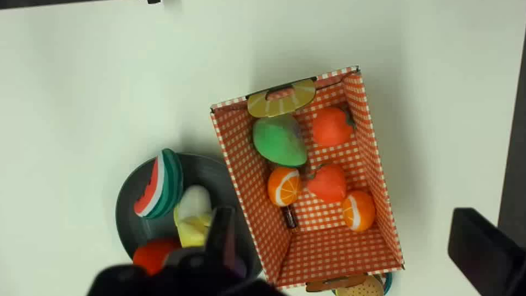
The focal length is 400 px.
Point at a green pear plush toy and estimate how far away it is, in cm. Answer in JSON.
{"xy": [279, 144], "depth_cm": 51.8}
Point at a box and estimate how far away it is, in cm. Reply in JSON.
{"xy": [313, 254], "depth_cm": 57.2}
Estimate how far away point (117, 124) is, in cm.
62.0
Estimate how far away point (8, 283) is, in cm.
78.8
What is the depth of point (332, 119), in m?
0.504
